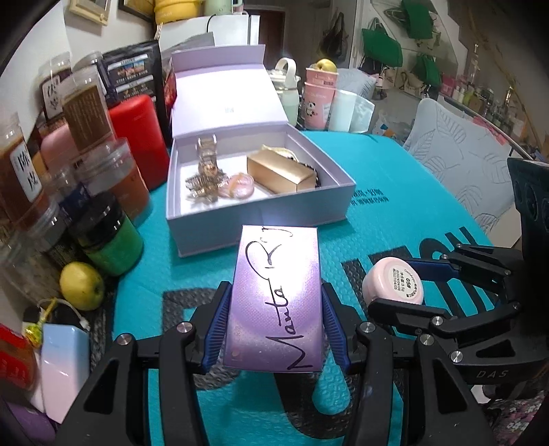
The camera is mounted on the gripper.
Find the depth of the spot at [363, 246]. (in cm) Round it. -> 25 cm
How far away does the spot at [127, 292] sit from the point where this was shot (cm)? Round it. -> 19 cm
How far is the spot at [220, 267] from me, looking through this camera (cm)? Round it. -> 22 cm
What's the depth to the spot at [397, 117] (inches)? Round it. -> 70 in
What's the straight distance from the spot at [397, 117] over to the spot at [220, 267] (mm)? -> 2474 mm
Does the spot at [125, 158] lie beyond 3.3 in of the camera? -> yes
